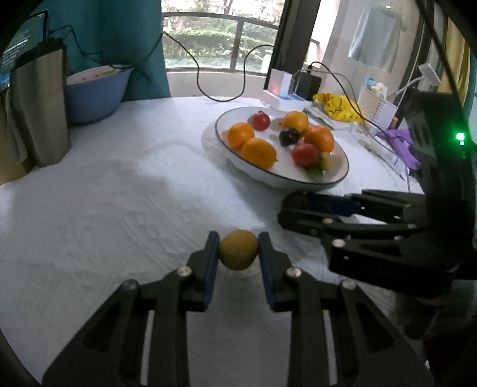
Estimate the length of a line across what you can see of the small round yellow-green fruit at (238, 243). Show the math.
Physical size ≈ 2.6 cm
Opposite edges: (238, 229), (238, 271)
Size in pixels = 271 − 229 = 42 px
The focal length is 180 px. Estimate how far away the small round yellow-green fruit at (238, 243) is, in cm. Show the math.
Depth = focal length × physical size / size in pixels = 180 × 2.6 / 42 = 11.1 cm
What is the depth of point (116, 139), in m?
0.20
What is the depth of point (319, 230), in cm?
11.7
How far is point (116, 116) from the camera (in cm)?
24.7
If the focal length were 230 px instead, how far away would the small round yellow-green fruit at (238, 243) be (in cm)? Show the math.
Depth = focal length × physical size / size in pixels = 230 × 2.6 / 42 = 14.2 cm
